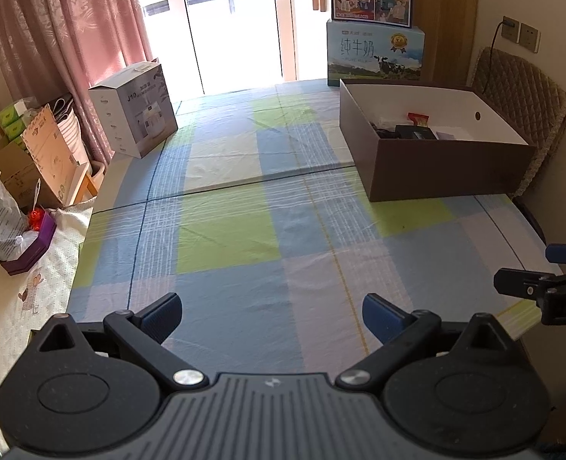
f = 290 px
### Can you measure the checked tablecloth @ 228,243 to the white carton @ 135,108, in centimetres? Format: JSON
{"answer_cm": 36.6}

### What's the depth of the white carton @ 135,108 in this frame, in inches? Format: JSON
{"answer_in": 19.4}

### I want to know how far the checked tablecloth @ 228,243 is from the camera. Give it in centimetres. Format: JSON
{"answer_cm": 39.9}

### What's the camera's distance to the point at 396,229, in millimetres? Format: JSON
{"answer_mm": 398}

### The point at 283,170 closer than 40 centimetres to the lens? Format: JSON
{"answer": false}

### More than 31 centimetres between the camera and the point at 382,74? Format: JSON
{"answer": true}

